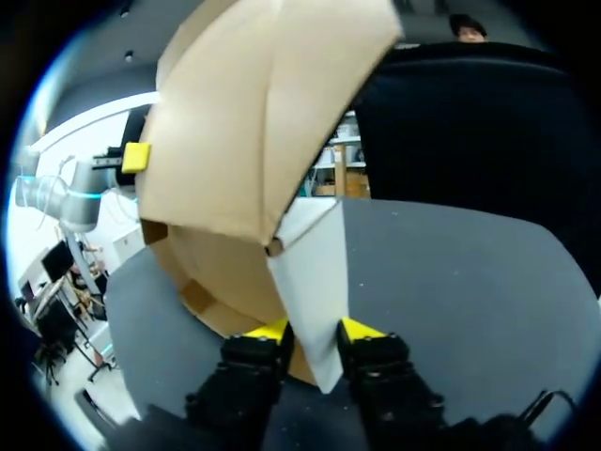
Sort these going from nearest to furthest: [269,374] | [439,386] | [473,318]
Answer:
[269,374] → [439,386] → [473,318]

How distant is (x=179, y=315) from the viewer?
0.709 feet

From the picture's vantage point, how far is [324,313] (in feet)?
0.31

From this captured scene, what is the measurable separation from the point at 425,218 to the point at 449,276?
8.66 inches

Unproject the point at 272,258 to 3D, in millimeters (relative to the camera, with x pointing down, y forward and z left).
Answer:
(5, 61, 13)

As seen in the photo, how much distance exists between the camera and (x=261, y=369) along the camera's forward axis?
60 millimetres

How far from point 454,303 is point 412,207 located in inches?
13.91

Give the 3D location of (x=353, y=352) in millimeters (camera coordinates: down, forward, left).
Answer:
(47, 73, -17)

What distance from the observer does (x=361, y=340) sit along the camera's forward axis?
0.08 metres

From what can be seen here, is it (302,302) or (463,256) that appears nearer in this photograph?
(302,302)

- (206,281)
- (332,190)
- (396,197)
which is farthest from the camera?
(332,190)

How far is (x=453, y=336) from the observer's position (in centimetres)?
13.9

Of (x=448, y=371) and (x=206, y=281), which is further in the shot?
(x=206, y=281)

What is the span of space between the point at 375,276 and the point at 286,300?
198mm

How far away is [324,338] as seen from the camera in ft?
0.32

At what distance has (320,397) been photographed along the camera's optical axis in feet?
0.39

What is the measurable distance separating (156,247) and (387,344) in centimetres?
26.6

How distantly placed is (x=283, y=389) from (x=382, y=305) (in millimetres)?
134

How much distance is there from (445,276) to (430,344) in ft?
0.37

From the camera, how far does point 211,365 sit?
0.15m

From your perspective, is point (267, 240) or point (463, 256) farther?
point (463, 256)

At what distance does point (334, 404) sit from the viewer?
111 mm

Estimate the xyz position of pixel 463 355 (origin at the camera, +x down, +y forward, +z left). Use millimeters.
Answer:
(103, 116, -135)
